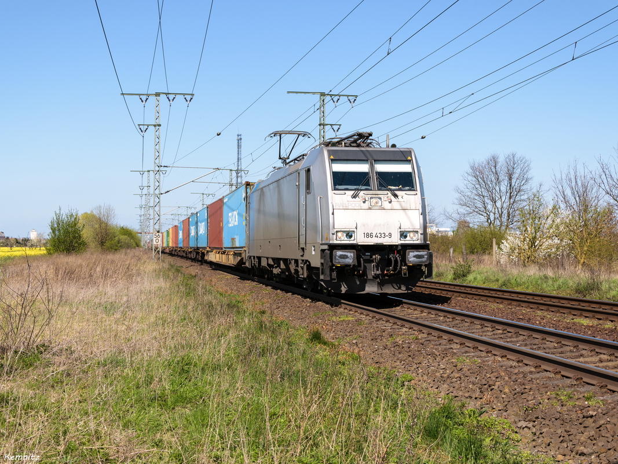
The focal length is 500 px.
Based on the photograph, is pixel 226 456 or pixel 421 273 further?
pixel 421 273

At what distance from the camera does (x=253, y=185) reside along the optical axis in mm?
20621

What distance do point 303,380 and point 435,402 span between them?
4.74ft

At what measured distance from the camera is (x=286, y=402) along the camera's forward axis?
4.81 meters

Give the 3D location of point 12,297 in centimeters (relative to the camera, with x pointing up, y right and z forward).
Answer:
(-110, -503, 838)

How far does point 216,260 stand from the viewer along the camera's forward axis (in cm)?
2782

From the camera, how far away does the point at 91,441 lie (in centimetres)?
370

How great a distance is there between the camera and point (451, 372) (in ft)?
20.5

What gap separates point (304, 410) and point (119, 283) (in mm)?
12879

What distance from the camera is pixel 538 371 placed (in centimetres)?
611

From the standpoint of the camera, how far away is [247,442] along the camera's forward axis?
3.91 metres

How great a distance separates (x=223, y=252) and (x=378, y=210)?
15.7 m

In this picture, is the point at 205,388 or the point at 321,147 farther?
the point at 321,147

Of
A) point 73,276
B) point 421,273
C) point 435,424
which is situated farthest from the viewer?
point 73,276

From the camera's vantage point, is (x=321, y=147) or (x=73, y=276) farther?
(x=73, y=276)

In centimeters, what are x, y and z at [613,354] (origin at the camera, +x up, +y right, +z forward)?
(-165, 411, 689)

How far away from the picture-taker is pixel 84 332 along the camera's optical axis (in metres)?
7.40

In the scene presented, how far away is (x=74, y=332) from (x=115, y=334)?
674 millimetres

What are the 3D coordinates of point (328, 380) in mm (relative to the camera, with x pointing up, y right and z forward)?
(-1672, 214, 5671)

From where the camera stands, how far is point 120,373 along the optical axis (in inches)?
217

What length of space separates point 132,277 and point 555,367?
15.9m

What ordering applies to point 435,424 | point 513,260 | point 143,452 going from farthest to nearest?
point 513,260 > point 435,424 > point 143,452

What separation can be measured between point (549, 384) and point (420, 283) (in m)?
13.0
